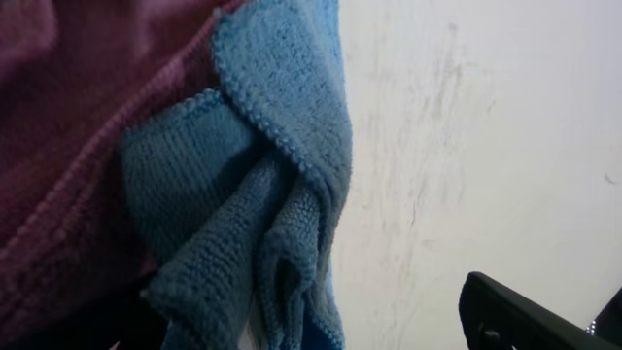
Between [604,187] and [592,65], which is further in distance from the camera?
[604,187]

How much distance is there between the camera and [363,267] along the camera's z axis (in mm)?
447

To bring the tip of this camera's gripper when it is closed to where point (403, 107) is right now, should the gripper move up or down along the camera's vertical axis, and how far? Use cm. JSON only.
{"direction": "up", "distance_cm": 10.0}

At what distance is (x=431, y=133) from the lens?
12.18 inches

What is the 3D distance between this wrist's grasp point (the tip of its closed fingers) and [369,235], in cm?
32.6

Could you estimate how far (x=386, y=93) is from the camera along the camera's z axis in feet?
0.994

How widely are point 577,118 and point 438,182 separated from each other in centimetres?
12.8

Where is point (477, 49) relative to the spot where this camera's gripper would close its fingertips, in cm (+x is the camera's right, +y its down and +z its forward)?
(13.5, -13.8, 16.2)

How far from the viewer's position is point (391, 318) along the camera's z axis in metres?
0.493

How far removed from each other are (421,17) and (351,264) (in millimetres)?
324

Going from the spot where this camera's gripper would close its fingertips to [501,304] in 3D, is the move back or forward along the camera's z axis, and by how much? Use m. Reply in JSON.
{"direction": "back", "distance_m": 0.020}

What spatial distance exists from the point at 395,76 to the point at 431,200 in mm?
145

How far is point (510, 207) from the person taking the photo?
0.324 meters

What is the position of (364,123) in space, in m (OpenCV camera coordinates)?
(0.053, -0.054, 0.327)

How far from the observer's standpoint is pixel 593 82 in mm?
243

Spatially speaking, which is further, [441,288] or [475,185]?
[441,288]

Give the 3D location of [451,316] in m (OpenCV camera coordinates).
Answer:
(0.194, 0.199, 0.443)

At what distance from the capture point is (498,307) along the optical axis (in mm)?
76

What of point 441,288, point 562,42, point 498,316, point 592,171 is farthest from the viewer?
point 441,288

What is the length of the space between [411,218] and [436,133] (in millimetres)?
112

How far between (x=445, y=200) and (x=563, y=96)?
0.142 metres

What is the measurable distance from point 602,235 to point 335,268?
0.308m

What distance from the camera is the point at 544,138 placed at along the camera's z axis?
277 millimetres

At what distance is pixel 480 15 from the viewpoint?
243mm

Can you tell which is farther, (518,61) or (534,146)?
(534,146)

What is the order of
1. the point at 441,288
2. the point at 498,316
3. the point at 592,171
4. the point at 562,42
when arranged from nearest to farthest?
the point at 498,316 → the point at 562,42 → the point at 592,171 → the point at 441,288

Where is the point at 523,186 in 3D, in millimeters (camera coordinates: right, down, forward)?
(206, 10, 307)
